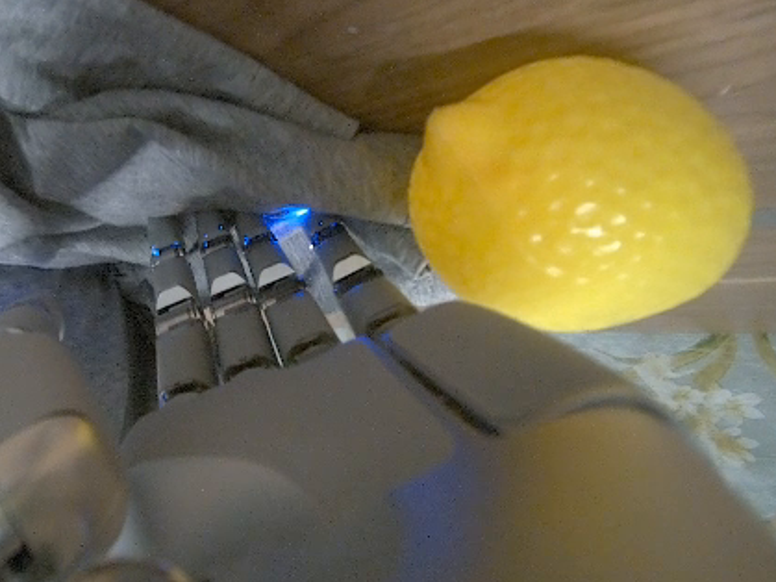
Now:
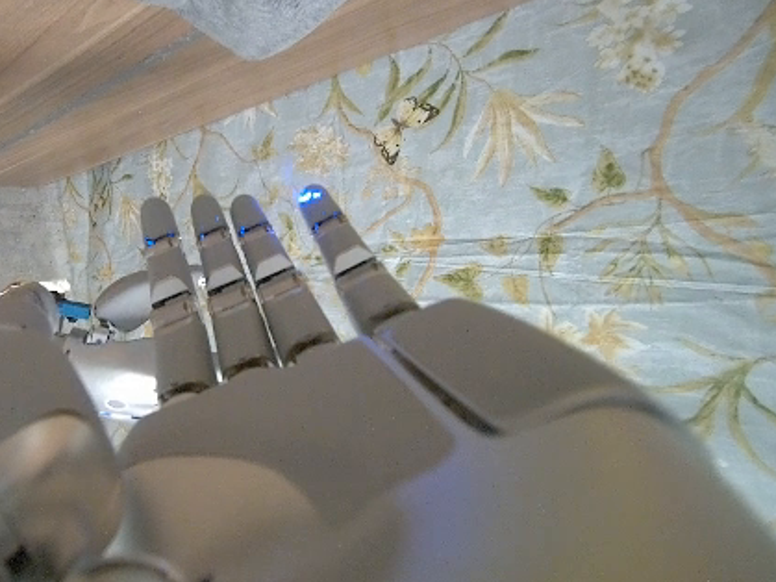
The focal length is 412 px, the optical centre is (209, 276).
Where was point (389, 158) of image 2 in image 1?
hidden
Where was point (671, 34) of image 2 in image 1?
[737, 440]
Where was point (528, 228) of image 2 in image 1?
out of view
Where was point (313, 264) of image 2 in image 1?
hidden
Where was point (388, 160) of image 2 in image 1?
hidden
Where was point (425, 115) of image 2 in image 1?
hidden
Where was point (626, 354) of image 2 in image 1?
out of view
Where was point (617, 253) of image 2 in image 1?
out of view
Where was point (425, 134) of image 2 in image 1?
hidden
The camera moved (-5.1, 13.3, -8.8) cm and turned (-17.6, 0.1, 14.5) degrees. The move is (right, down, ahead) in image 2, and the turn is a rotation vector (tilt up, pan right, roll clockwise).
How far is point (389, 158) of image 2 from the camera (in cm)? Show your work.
In image 1: hidden, so can't triangulate
Depth ≈ 57.4 cm
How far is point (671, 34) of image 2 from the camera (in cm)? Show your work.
In image 1: (737, 440)
Lens distortion: small, but non-square pixels can throw off triangulation
Depth ≈ 40.8 cm
